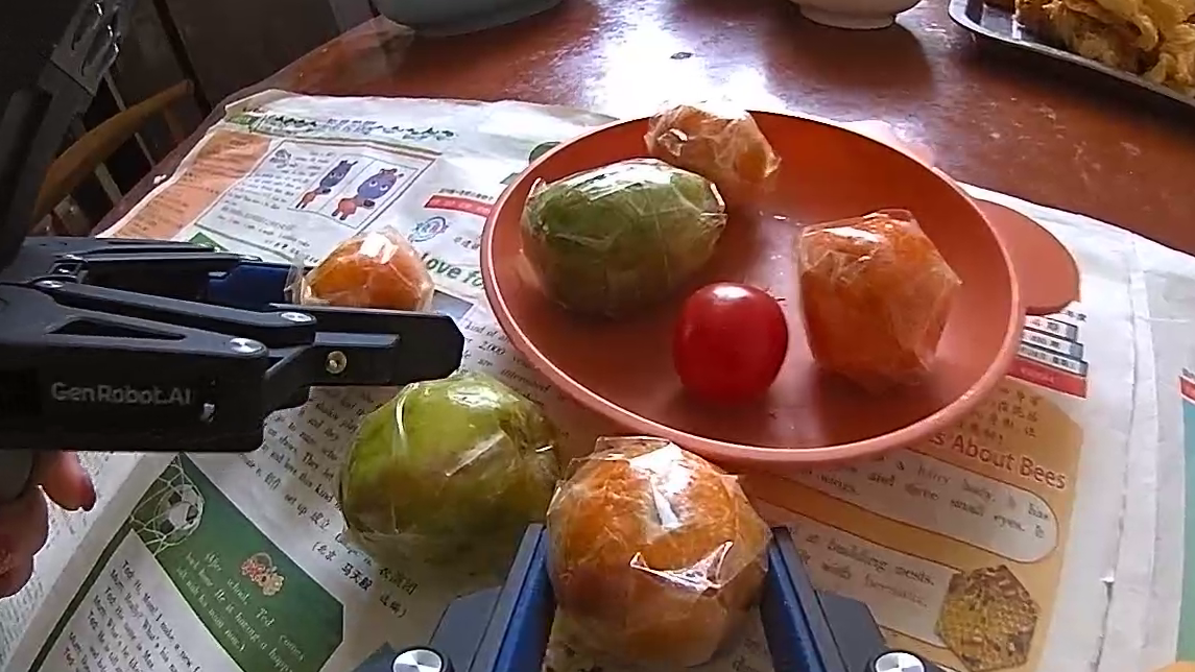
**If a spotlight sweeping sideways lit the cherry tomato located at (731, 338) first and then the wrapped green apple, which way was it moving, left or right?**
left

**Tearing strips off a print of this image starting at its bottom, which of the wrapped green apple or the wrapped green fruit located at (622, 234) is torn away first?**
the wrapped green apple

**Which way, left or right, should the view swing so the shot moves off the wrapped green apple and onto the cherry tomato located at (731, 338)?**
right

